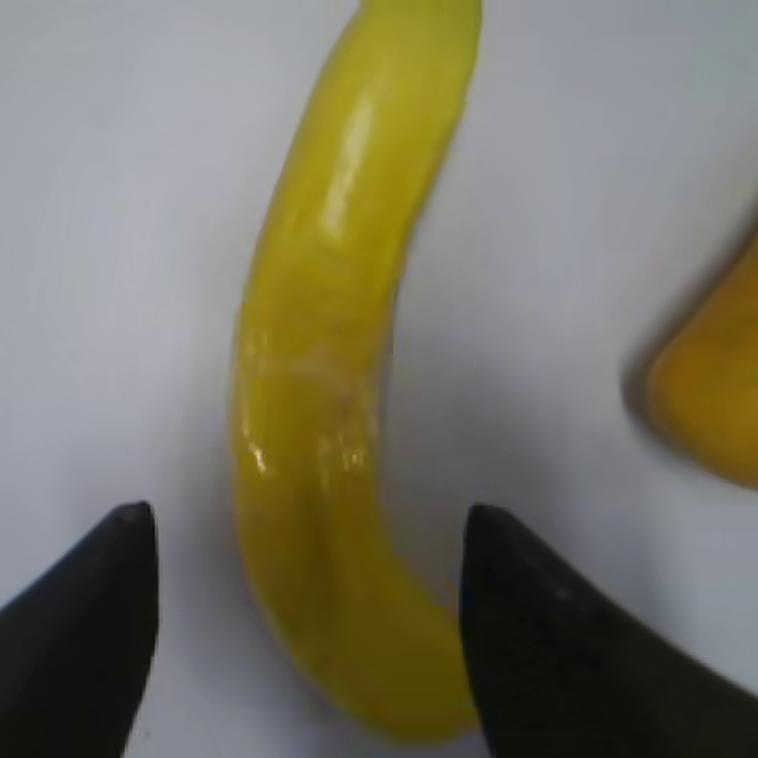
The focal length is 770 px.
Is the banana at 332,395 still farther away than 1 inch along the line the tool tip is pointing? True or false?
true
